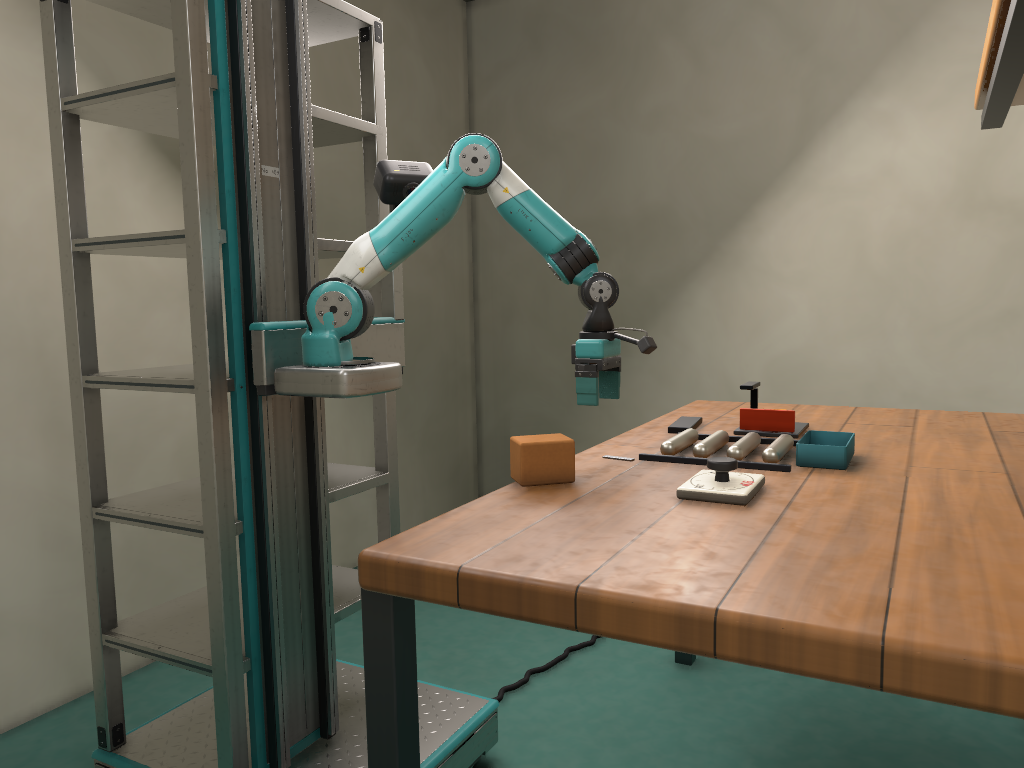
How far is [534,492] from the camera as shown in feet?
3.891

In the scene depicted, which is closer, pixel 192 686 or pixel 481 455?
pixel 192 686

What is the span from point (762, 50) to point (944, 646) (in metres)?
2.980

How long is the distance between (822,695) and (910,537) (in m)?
1.326

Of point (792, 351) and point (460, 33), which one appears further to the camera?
point (460, 33)

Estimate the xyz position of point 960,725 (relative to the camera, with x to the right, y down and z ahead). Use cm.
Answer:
(108.1, 82.3, 189.2)

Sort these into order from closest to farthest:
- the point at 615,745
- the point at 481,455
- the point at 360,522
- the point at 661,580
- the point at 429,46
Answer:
the point at 661,580 → the point at 615,745 → the point at 360,522 → the point at 429,46 → the point at 481,455

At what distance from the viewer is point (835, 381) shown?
3110mm

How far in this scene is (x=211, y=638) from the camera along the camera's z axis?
1412 mm

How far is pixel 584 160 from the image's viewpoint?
351.2cm

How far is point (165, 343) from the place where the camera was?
2.318 metres

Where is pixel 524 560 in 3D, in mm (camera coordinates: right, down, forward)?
(14, 197, 876)

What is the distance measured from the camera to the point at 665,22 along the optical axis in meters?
3.282

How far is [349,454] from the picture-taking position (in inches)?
120.87

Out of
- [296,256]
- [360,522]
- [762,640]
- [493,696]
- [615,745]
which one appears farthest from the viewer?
[360,522]

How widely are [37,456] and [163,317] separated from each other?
52.5 cm

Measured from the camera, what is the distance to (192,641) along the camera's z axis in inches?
60.05

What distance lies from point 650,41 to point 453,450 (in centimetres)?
201.1

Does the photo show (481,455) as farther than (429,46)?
Yes

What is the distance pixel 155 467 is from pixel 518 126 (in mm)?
2247

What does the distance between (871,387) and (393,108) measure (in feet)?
7.286

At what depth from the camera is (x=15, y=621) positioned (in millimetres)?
1961

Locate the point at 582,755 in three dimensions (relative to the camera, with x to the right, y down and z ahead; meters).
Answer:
(0.162, 0.851, 1.799)
